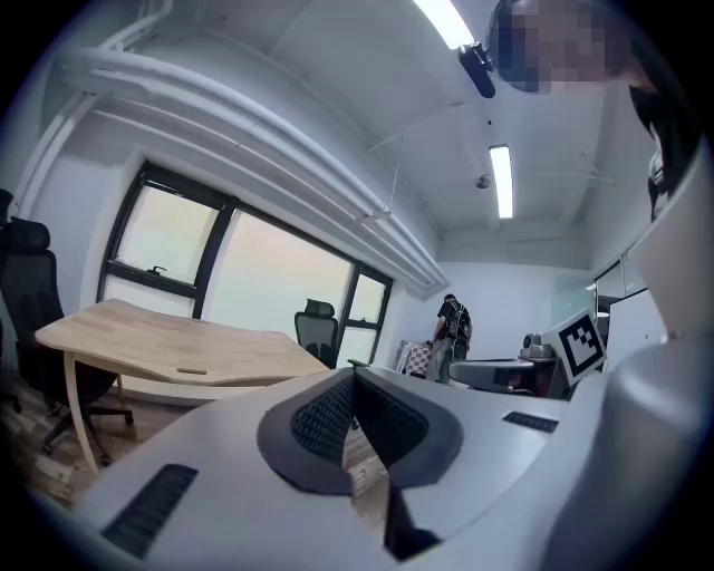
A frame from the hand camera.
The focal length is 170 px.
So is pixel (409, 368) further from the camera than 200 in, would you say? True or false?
False
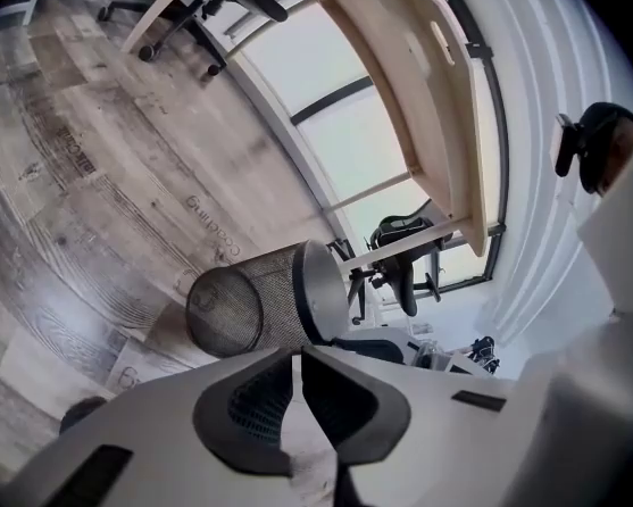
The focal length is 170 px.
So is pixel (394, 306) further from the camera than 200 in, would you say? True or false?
False
